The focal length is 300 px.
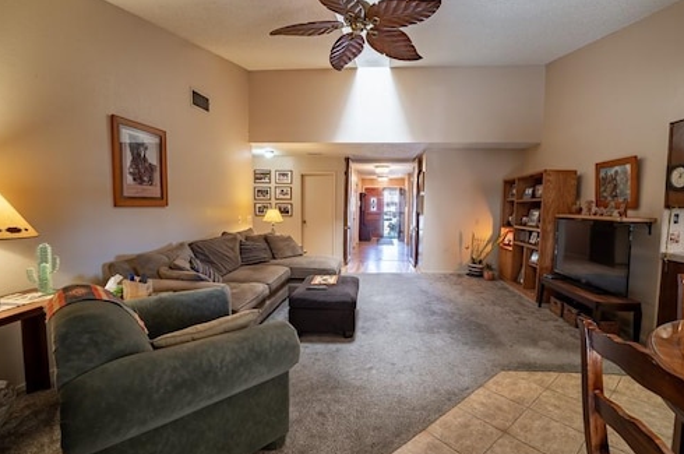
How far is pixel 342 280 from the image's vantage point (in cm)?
338

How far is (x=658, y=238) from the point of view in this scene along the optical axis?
8.51 feet

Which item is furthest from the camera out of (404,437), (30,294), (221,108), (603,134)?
(221,108)

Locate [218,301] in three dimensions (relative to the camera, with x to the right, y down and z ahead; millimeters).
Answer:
(-817, 499, 2125)

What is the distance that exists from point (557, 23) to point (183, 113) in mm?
4184

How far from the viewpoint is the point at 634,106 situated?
9.33 ft

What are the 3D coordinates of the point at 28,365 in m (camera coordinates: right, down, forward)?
(-2.07, 0.92, 2.19)

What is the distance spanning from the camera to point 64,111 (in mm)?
2507

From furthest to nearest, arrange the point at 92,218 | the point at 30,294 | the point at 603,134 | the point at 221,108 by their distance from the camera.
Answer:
the point at 221,108 > the point at 603,134 > the point at 92,218 > the point at 30,294

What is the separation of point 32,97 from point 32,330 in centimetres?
163

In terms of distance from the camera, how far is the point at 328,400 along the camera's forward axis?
1994 mm

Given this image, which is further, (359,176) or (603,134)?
(359,176)

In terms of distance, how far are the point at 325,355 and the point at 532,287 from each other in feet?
11.0

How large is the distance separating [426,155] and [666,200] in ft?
10.6

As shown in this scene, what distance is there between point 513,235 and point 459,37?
9.86 feet

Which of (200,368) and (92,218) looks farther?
(92,218)

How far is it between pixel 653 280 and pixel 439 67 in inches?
141

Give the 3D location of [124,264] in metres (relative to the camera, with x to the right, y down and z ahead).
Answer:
(-1.88, 0.33, 2.81)

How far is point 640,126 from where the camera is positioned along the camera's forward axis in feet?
9.16

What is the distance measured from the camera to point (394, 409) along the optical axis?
1.88 meters

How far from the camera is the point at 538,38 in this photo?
3.30 meters

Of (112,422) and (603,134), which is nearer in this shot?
(112,422)

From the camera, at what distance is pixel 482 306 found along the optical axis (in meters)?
3.65
